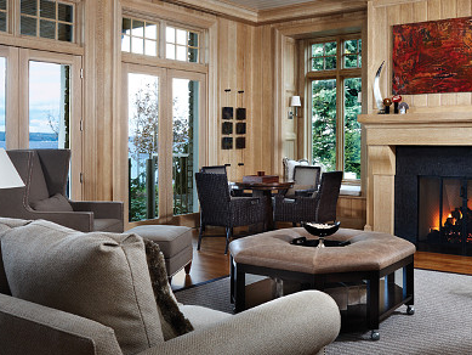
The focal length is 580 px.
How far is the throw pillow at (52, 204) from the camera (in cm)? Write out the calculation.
Edges: (30, 205), (71, 205)
Actual size ≈ 35.5 cm
Size in pixels = 71 − 30 = 41 px
Distance = focal length × actual size ÷ size in pixels = 580 × 35.5 ÷ 41 = 502.2 cm
